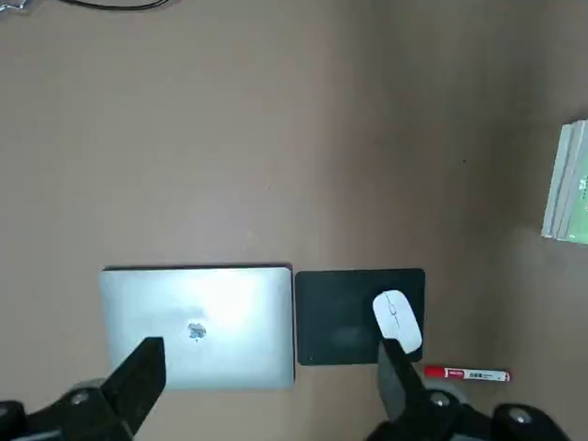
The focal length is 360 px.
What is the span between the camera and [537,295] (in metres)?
0.586

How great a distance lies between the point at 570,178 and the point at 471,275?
0.649 feet

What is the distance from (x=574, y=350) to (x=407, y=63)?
0.546 meters

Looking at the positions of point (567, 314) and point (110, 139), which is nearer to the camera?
point (110, 139)

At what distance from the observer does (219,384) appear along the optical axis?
602 mm

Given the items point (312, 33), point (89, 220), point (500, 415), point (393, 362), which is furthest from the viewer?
point (89, 220)

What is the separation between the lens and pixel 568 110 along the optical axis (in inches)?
21.35

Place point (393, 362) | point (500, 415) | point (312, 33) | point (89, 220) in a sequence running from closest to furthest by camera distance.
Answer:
point (500, 415)
point (393, 362)
point (312, 33)
point (89, 220)

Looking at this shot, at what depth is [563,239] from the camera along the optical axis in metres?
0.533

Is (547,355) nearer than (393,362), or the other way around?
(393,362)

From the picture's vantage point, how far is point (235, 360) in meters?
0.595

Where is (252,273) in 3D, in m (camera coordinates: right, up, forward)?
(-0.066, -0.084, 0.573)

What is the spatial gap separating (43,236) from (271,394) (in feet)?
1.485

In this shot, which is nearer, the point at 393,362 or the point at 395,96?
the point at 393,362

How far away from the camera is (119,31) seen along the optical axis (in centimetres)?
52.7

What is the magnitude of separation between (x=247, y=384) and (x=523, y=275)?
0.486 metres

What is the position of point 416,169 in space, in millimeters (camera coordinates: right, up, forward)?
(187, 79, 556)

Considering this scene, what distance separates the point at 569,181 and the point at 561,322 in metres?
0.241

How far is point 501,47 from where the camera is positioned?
0.529 metres

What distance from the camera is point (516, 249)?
57.5 centimetres

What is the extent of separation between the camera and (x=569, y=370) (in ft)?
1.990

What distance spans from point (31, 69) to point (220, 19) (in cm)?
29.0

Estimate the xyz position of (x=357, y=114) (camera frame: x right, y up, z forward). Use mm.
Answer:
(94, 158, 544)
